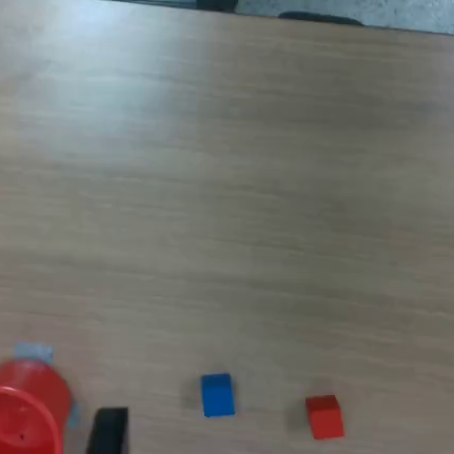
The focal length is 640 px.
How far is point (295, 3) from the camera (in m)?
1.203
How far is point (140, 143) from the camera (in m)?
0.524
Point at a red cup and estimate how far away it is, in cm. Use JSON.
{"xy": [14, 414], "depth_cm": 55.8}
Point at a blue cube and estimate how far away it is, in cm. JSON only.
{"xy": [217, 388], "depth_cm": 52.9}
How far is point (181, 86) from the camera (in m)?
0.516
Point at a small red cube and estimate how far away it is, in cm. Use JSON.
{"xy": [324, 417], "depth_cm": 52.8}
